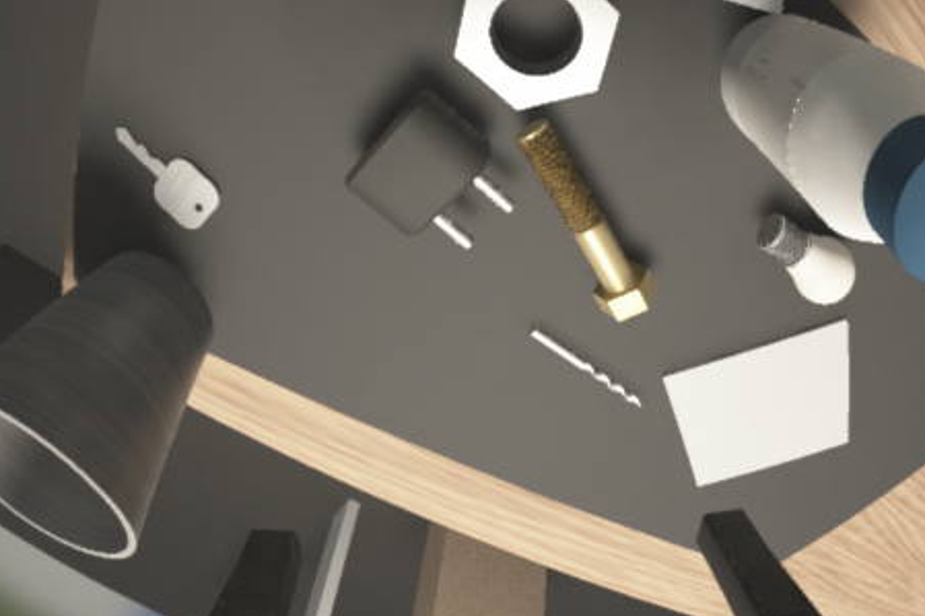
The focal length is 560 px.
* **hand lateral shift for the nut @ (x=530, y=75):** 0.5 in right
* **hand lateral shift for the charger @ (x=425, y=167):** 0.6 in left
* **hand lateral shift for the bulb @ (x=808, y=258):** 4.3 in right
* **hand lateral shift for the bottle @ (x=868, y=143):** 2.7 in right
